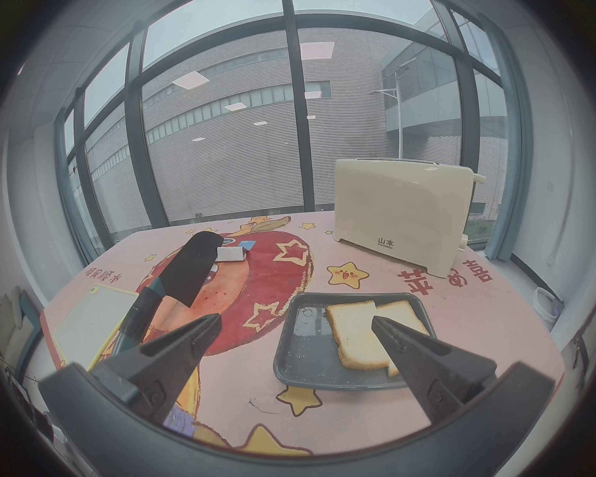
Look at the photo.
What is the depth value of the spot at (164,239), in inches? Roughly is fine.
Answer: roughly 18 inches
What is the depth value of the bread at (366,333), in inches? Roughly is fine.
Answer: roughly 5 inches
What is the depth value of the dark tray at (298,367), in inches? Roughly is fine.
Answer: roughly 5 inches
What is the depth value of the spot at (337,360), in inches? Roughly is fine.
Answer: roughly 5 inches
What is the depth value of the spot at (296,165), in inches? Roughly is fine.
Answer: roughly 43 inches
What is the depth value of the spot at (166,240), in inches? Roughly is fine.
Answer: roughly 18 inches
